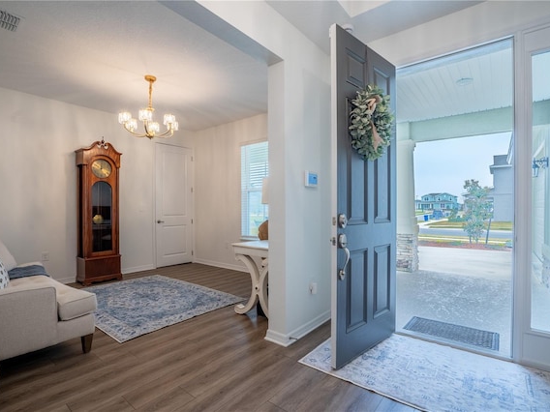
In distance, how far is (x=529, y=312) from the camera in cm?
205

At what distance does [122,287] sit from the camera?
4238 mm

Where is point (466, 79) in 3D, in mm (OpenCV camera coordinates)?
(2271, -1499, 3387)

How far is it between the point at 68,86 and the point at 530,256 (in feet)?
17.6

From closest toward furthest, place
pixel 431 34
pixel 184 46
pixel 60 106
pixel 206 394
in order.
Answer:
pixel 206 394
pixel 431 34
pixel 184 46
pixel 60 106

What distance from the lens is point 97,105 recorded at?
4.74 meters

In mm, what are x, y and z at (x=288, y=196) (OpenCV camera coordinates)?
(114, -79, 2478)

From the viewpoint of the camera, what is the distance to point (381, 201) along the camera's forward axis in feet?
8.04

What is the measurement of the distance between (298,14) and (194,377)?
9.52 ft

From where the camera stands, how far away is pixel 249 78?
373 centimetres

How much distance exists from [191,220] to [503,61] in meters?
5.64

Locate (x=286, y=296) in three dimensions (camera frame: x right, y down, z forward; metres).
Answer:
(0.10, 0.77, 2.47)

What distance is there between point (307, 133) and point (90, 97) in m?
3.57

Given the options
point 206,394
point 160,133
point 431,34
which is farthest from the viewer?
point 160,133

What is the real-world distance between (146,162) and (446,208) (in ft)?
17.5

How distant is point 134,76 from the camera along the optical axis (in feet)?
11.9

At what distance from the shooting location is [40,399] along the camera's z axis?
1798mm

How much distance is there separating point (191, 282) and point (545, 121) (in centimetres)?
442

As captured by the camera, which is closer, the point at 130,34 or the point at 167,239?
the point at 130,34

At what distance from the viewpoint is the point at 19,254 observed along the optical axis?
4.20m

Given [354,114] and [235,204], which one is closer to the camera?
[354,114]

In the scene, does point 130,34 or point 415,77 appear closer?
point 130,34

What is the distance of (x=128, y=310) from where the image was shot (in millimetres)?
3293
